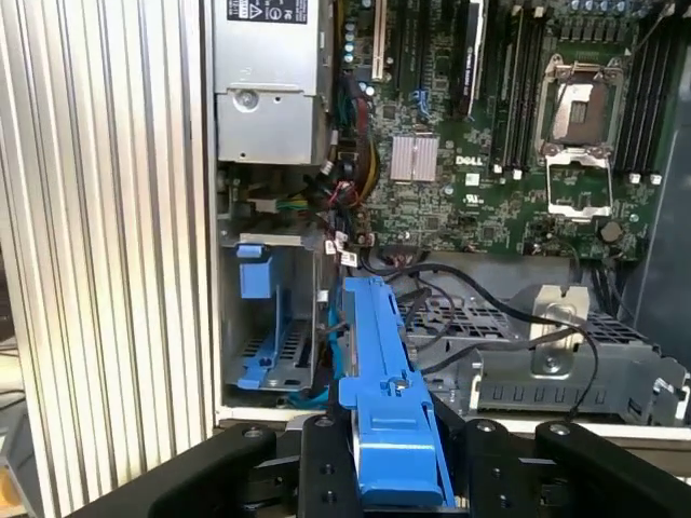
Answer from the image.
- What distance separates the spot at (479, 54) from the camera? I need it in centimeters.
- 34.2 centimeters
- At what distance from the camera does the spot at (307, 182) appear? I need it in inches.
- 16.8 inches
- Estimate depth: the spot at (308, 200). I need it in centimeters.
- 39.6 centimeters
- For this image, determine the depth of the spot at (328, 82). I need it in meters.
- 0.343 meters
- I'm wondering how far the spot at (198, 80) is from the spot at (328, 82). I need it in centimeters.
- 10.7 centimeters
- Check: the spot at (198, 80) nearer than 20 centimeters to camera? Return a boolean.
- false
